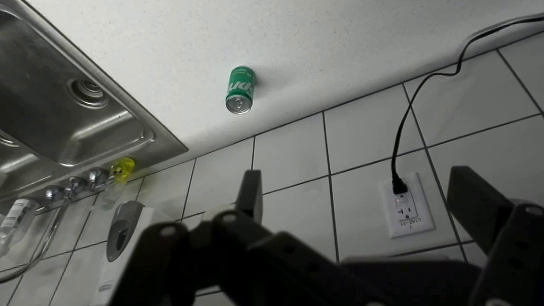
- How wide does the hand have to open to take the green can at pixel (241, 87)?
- Looks like 5.2 centimetres.
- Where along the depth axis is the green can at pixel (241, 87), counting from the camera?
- That's 71.8 centimetres.
